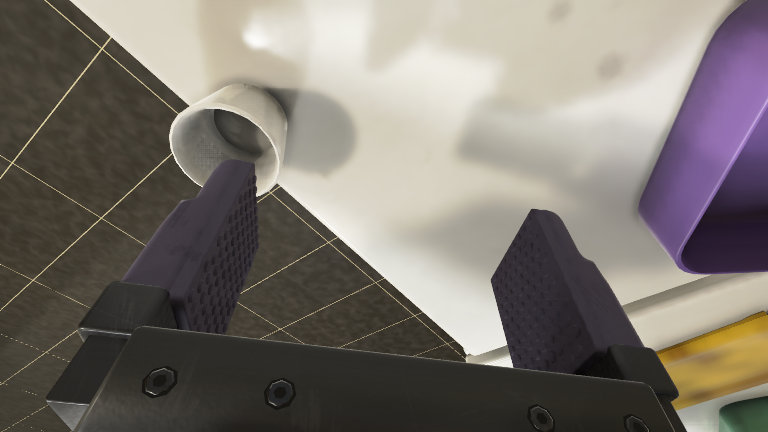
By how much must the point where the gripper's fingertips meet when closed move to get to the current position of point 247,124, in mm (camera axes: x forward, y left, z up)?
(85, 81, 58)

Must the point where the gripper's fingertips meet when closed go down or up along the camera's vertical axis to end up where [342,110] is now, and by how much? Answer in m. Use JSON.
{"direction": "up", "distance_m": 0.065}

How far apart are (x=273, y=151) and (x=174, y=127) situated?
0.06m

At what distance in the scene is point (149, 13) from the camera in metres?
0.18

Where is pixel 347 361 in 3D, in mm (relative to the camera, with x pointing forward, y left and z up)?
(64, 6, -25)

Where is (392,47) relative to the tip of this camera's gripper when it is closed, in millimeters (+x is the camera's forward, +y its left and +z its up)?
(62, -3, 92)

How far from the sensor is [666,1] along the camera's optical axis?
0.18m

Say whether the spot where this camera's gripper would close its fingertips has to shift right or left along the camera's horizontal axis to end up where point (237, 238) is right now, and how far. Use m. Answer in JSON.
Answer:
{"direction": "left", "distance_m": 0.043}

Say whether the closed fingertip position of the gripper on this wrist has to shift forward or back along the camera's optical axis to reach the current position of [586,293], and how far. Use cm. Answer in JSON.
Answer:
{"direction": "back", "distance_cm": 3.5}

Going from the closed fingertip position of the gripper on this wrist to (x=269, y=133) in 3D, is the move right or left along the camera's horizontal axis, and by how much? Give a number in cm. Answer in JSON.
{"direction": "left", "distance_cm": 5.7}

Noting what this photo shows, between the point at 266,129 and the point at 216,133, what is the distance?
0.06 meters

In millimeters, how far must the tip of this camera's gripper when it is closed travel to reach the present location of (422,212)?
135

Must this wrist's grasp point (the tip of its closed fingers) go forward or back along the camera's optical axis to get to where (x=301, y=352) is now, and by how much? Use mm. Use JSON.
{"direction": "back", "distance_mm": 68}

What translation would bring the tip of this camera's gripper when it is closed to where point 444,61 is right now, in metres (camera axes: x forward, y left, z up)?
(0.066, -0.031, 0.086)

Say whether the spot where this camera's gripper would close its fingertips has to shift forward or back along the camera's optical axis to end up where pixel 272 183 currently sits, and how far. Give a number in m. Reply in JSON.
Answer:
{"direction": "forward", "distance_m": 0.068}

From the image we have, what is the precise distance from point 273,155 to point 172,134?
5.3 cm

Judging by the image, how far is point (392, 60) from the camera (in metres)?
0.20

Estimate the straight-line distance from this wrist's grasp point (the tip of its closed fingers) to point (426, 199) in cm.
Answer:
12.9

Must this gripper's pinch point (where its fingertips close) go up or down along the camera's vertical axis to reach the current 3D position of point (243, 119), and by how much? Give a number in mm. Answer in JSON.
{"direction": "up", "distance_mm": 60}

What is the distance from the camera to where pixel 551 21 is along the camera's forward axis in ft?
0.60
